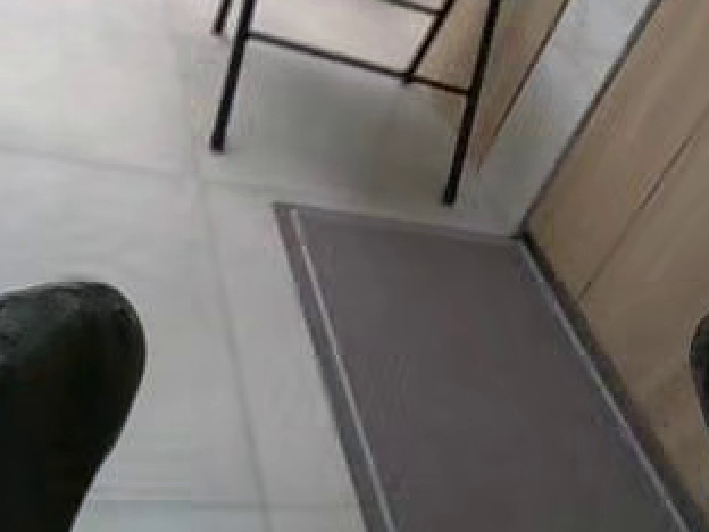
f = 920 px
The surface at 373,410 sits 115.3 cm from the camera.
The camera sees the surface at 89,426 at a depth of 9.6 cm.
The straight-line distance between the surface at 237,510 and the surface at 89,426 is 93.8 cm.
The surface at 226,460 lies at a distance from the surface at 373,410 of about 20.5 cm.
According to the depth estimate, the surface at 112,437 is 10.6 cm from the camera.
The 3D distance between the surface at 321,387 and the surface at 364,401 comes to 6.1 cm.
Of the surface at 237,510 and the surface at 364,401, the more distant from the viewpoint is the surface at 364,401.
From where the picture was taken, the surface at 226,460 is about 104.3 cm away.
